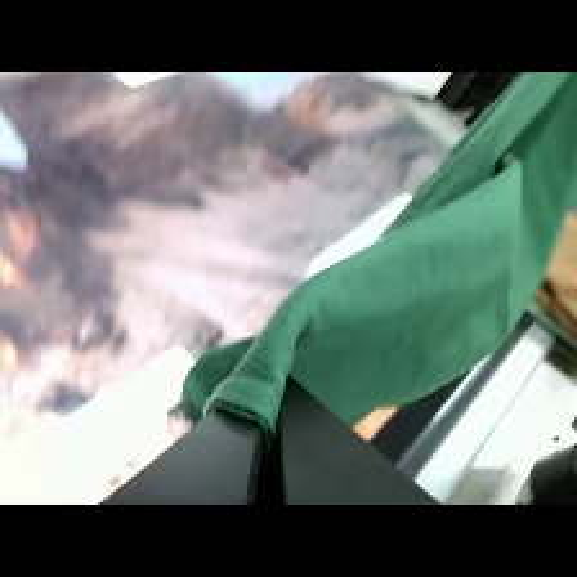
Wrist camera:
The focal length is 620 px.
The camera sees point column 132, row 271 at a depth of 0.736 meters.
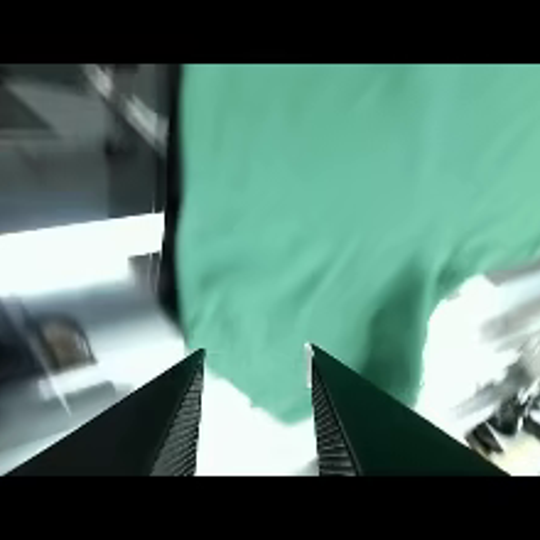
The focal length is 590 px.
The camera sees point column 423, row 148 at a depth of 0.317 meters.
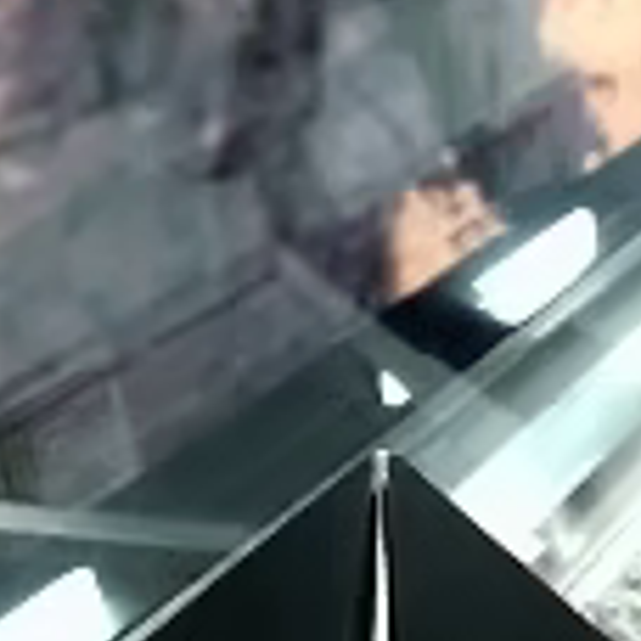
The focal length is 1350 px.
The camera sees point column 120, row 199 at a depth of 0.347 meters.
